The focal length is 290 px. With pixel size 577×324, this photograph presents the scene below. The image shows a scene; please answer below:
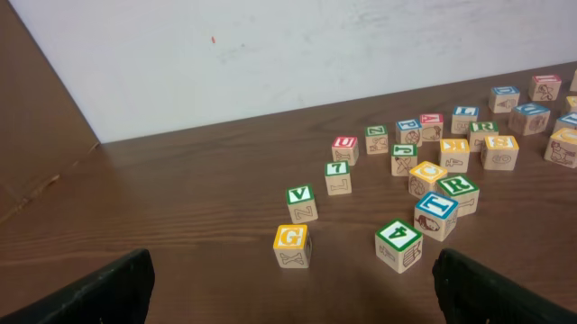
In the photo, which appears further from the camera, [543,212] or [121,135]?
[121,135]

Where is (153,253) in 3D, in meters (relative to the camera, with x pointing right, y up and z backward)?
(-0.164, -0.109, -0.348)

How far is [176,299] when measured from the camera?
287 mm

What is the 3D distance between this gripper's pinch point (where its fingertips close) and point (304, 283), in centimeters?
19.5

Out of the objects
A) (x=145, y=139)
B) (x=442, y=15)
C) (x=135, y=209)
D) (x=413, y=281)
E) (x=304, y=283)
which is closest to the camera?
(x=413, y=281)

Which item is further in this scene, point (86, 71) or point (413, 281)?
point (86, 71)

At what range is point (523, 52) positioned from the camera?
1.767ft

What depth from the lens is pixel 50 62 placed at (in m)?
0.59

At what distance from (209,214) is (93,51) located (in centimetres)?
45.0

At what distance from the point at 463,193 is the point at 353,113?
0.954ft

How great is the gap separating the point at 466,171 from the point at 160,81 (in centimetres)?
57.3

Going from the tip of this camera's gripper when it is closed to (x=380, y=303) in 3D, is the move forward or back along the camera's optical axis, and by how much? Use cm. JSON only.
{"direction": "forward", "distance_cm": 14.6}

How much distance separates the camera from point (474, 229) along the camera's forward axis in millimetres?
282

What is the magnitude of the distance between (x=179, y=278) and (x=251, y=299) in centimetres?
9.0

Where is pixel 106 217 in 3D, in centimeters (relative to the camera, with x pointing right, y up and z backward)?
(-27.3, -8.2, -43.2)

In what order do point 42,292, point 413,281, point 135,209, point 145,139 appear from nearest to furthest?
point 413,281
point 42,292
point 135,209
point 145,139

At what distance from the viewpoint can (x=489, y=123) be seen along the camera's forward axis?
1.218ft

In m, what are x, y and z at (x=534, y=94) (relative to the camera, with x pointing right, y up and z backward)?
(0.375, 0.105, -0.446)

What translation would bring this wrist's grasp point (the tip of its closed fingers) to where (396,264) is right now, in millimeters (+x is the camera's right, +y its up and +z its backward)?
(93, -55, -160)

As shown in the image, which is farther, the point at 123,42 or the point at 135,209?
the point at 123,42

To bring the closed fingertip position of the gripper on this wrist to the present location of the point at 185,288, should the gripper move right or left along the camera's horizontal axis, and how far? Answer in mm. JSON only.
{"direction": "left", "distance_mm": 106}

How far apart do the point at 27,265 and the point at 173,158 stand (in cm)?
25.3

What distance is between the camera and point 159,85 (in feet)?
1.99

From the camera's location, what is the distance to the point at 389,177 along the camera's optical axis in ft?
1.22

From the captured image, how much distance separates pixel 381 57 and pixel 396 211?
0.35m

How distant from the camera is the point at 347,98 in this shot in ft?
1.97

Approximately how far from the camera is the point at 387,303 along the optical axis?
0.24 m
